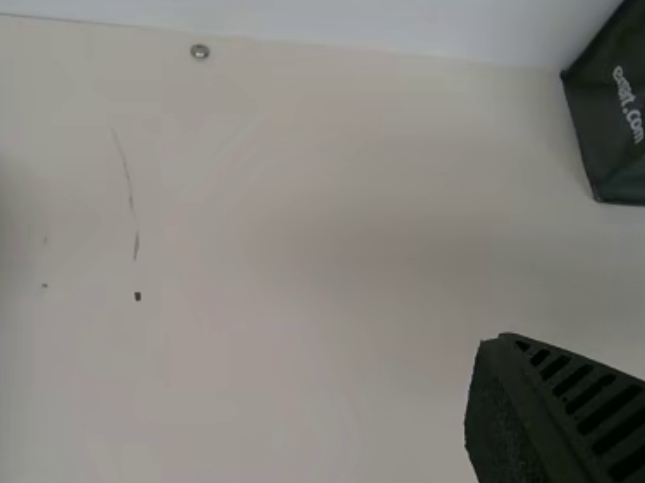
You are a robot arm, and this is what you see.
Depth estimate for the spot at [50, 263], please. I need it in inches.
I'd say 16.2 inches.
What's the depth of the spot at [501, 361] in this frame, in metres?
That's 0.106 metres.
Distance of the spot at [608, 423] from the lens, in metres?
0.089 metres from the camera.
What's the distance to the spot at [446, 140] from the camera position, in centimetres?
Looks like 53.9 centimetres.
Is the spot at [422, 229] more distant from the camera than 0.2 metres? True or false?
True.
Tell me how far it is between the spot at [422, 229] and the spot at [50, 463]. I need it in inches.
About 11.6 inches.
